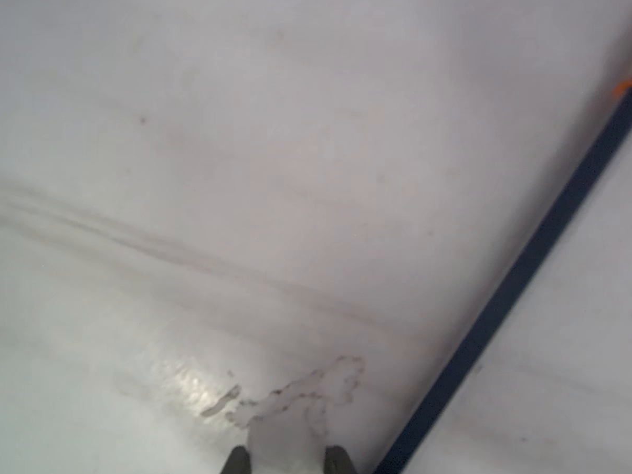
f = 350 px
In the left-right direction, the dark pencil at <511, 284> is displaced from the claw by 5.3 centimeters to the right.
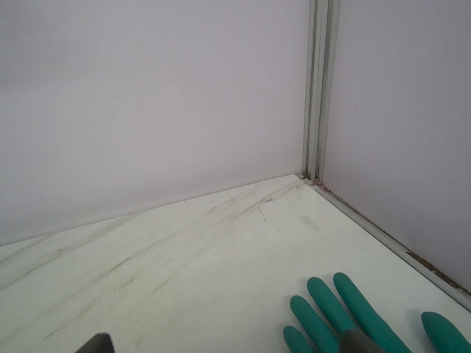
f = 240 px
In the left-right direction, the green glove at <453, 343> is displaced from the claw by 16.2 centimeters to the right.
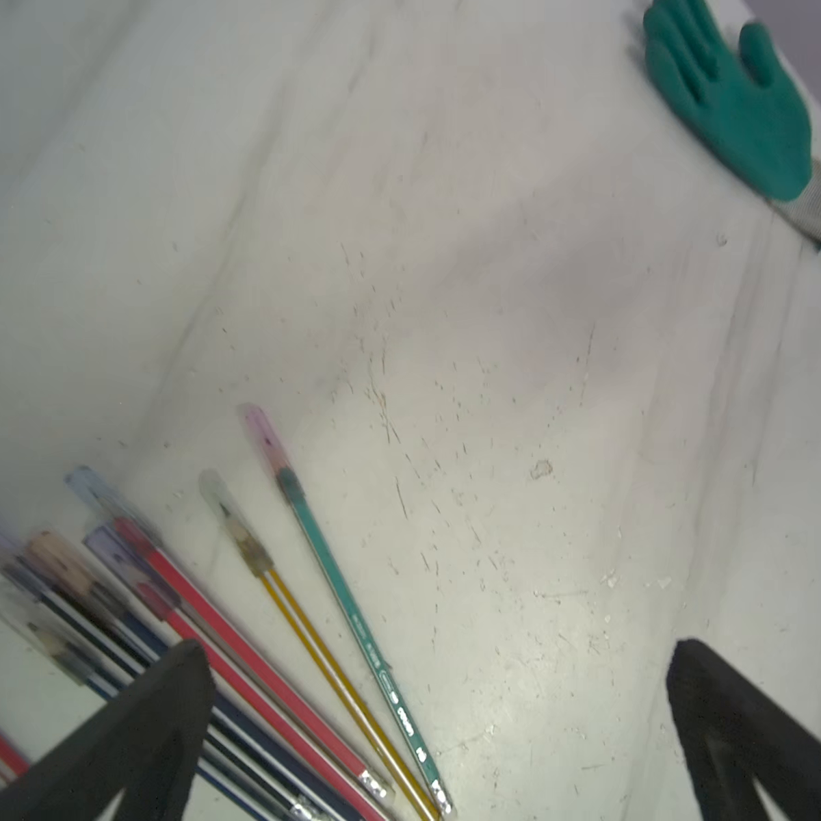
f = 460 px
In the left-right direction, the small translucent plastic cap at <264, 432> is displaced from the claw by 9.0 centimeters to the left.
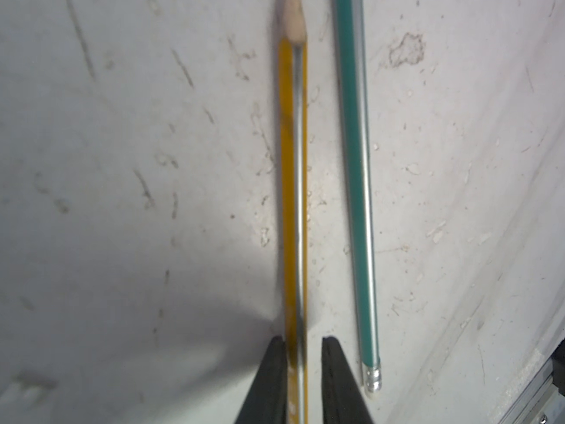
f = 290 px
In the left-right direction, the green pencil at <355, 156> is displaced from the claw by 1.4 centimeters to the right.
